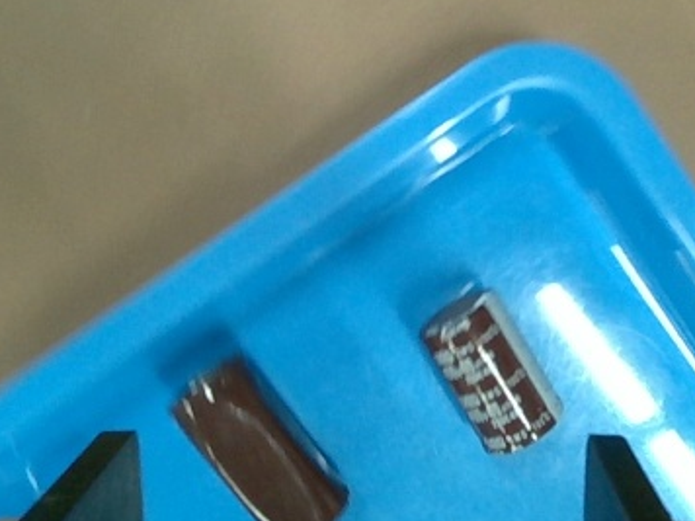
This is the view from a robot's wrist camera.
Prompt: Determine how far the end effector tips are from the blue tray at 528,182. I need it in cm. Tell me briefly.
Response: My estimate: 12.9 cm.

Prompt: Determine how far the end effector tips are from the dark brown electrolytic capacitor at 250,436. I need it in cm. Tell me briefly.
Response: My estimate: 8.1 cm.

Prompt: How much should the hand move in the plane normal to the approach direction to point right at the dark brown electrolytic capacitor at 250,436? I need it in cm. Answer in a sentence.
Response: Move the gripper 3.9 cm to the left and 2.0 cm down.

